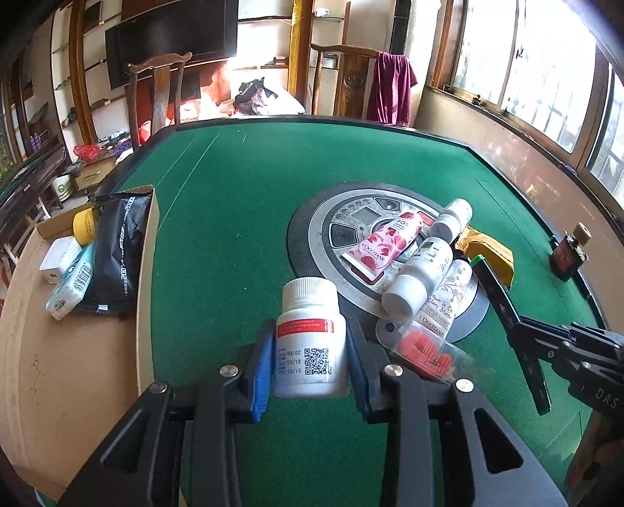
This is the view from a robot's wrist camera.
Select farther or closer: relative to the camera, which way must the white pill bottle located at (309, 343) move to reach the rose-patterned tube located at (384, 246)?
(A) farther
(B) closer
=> A
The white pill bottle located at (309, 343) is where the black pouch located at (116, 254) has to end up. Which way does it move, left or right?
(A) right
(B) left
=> A
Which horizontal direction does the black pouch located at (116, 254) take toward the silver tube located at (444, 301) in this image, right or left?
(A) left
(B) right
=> B
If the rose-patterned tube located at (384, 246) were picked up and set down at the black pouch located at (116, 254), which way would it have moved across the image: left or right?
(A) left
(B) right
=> A
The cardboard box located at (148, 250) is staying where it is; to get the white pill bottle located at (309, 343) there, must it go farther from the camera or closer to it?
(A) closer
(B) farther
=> B
